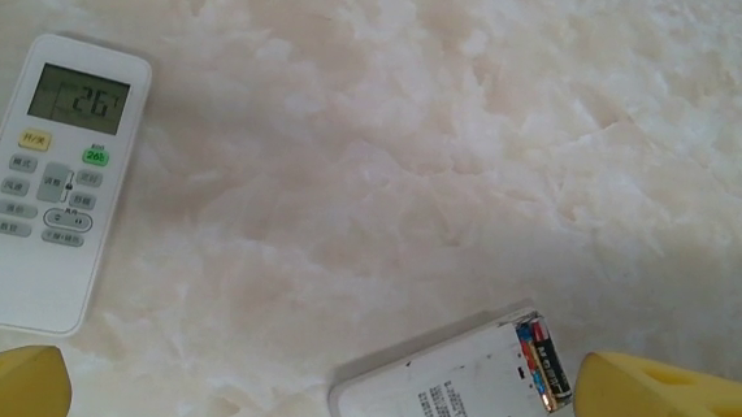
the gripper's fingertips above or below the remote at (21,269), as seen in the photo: below
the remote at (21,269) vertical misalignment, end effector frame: down: 4.7 centimetres
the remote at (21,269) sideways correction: left: 12.1 centimetres
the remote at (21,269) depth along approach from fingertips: 9.9 centimetres
